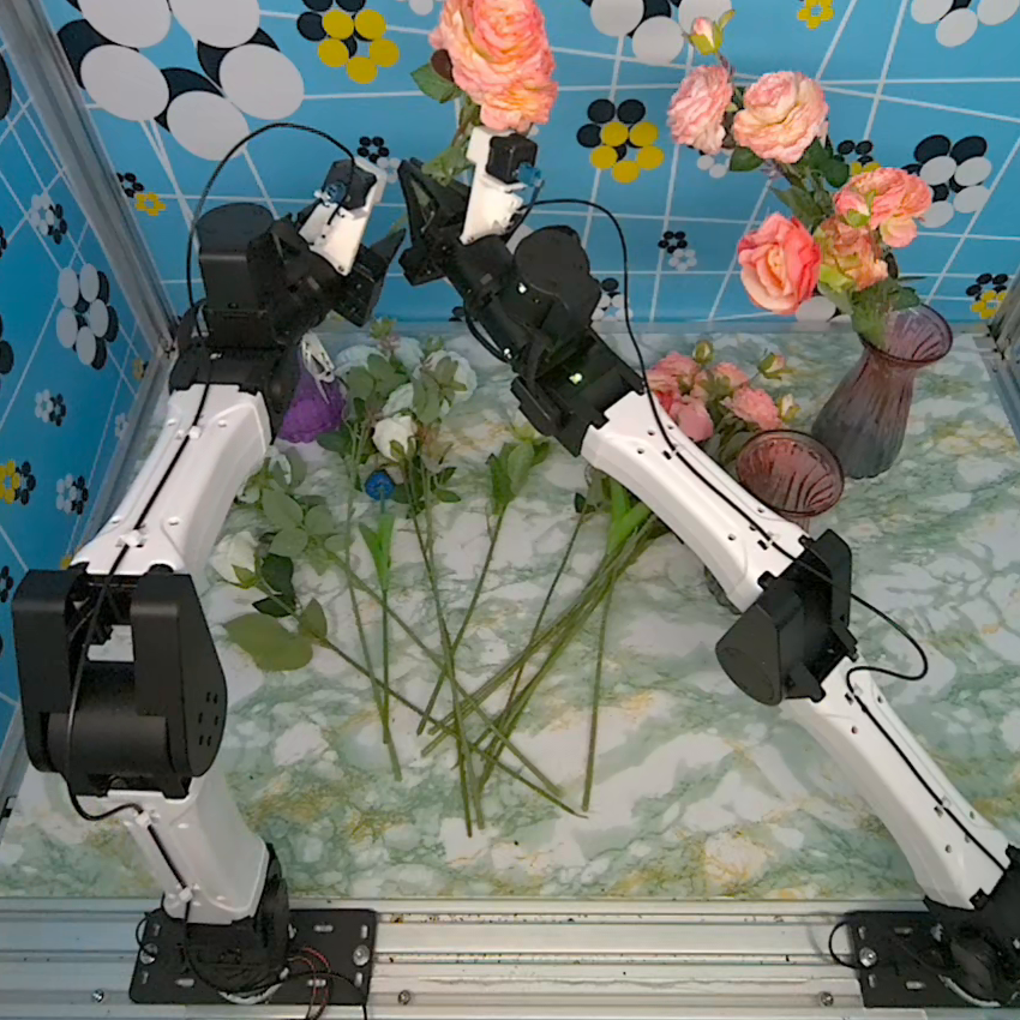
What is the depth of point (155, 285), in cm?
120.2
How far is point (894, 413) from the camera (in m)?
0.995
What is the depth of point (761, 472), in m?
0.855
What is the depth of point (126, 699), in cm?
49.1
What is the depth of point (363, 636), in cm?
93.5
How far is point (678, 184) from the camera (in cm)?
109.8
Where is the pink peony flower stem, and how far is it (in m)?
(769, 120), 0.749 m
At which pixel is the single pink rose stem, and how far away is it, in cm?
(780, 262), 68.3 cm
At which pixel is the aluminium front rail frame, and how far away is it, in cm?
(21, 996), 74.8 cm
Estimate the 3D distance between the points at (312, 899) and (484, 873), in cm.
15.4
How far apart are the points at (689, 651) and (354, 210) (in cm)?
56.8
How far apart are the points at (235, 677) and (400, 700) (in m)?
0.177
